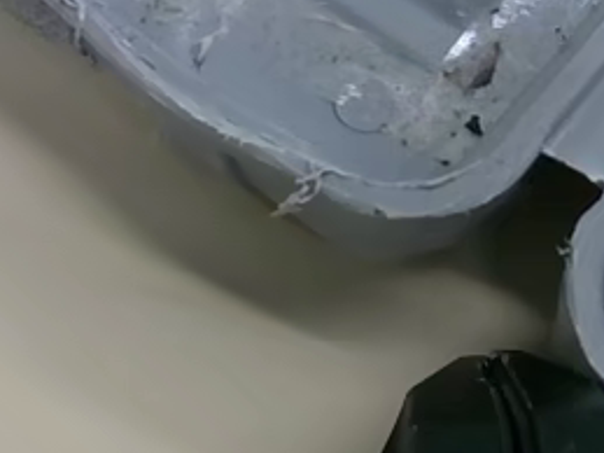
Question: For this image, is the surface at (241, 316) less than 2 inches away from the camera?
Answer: no

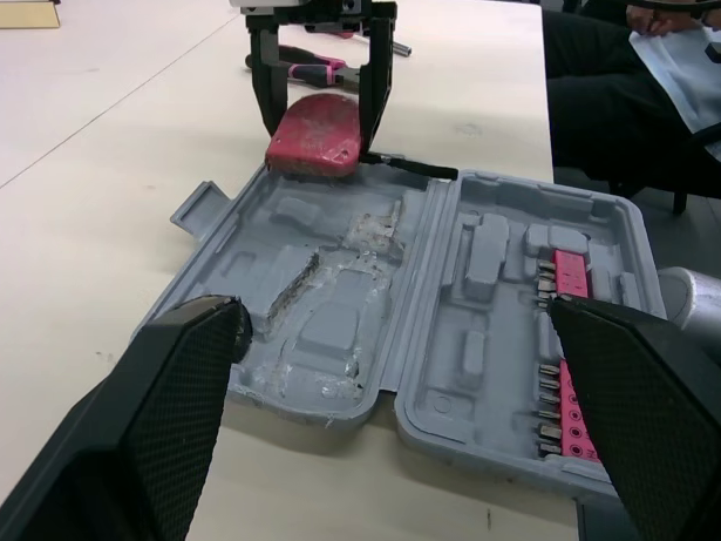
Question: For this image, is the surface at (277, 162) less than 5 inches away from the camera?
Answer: no

